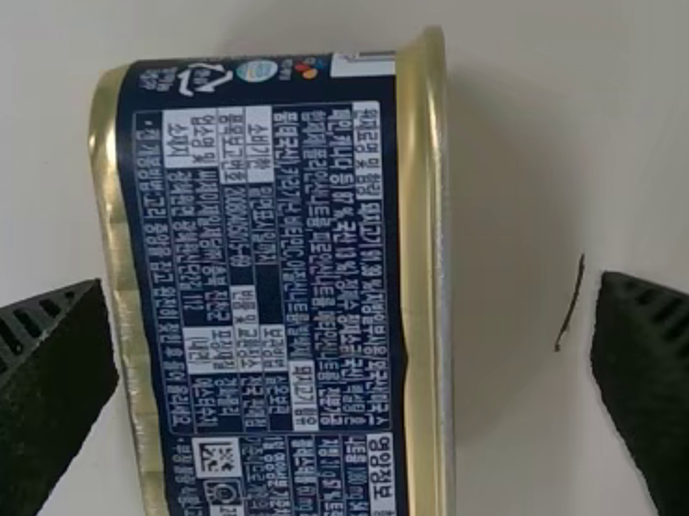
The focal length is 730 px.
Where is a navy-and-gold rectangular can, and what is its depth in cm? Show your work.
Position in the image: (267, 401)
Opposite edges: (114, 328), (448, 320)
Apparent size = sqrt((448 - 114)^2 + (328 - 320)^2) = 334 px
Actual size ≈ 5.0 cm
Depth = focal length * actual size / apparent size = 730 * 5.0 / 334 = 10.9 cm
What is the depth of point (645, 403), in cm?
10.5
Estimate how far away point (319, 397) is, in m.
0.110
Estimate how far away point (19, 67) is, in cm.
14.7
